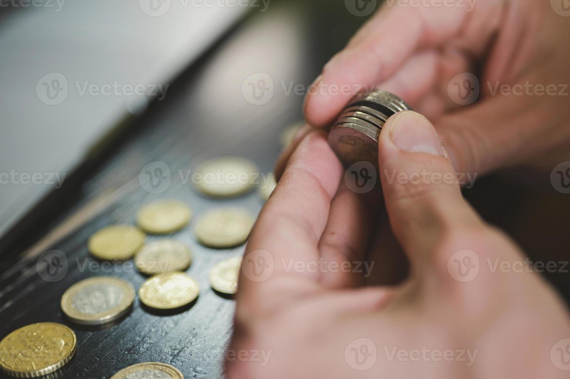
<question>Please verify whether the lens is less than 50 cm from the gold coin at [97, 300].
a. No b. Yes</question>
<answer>b. Yes</answer>
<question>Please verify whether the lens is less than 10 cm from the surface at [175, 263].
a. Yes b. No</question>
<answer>b. No</answer>
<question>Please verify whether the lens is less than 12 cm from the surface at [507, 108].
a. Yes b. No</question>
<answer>b. No</answer>
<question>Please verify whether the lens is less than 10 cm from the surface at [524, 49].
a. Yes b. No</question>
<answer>b. No</answer>
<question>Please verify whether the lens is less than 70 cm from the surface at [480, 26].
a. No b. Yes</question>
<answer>b. Yes</answer>
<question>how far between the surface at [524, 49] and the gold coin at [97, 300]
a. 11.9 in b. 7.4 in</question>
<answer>b. 7.4 in</answer>
